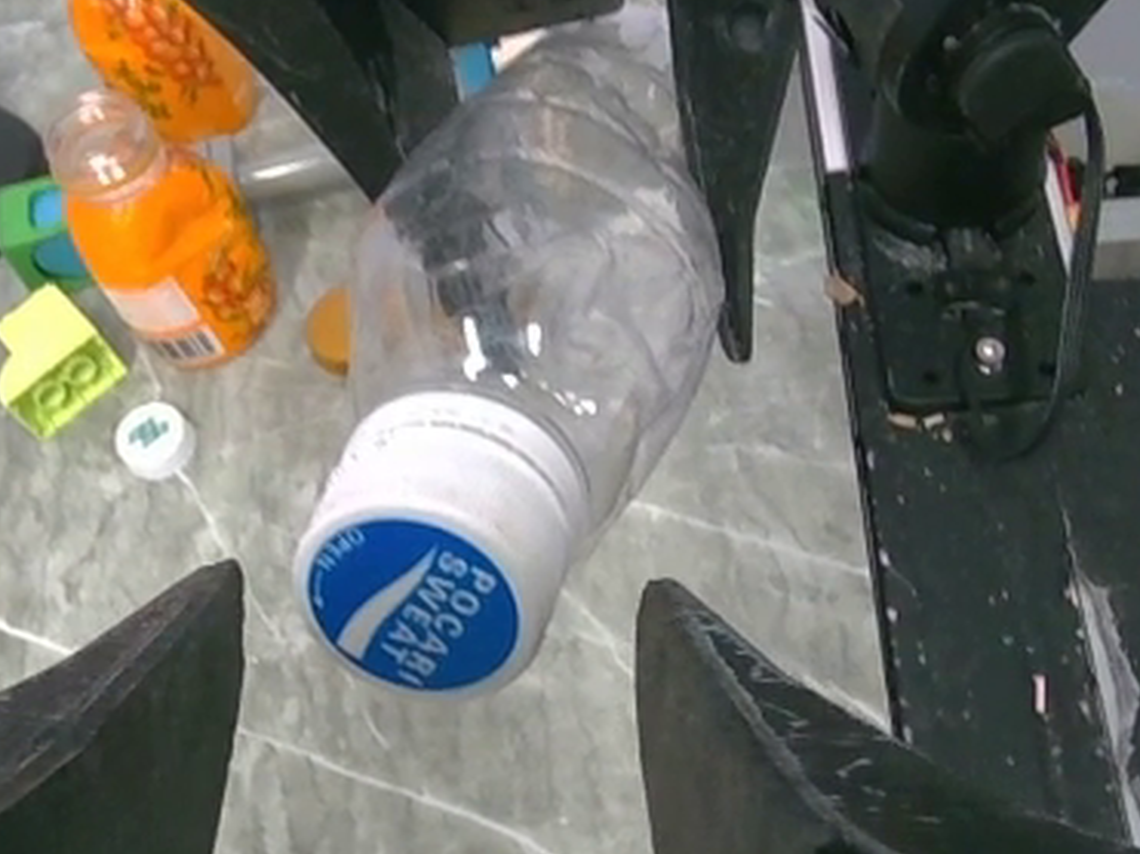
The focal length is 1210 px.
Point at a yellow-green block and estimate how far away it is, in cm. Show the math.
Pixel: (56, 370)
Edges: (7, 314), (85, 409)
Size in pixels = √((85 − 7)² + (409 − 314)²) = 123 px
Real size ≈ 5.0 cm
Depth = focal length × real size / size in pixels = 1210 × 5.0 / 123 = 49.2 cm
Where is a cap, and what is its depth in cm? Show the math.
Pixel: (447, 529)
Edges: (382, 683), (499, 402)
Size in pixels = √((499 − 382)² + (683 − 402)²) = 304 px
Real size ≈ 3.4 cm
Depth = focal length × real size / size in pixels = 1210 × 3.4 / 304 = 13.5 cm
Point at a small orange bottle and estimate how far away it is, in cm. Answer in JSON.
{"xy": [155, 53], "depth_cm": 52.4}
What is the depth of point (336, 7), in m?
0.199
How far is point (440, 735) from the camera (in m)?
0.415
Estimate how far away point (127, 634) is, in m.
0.120
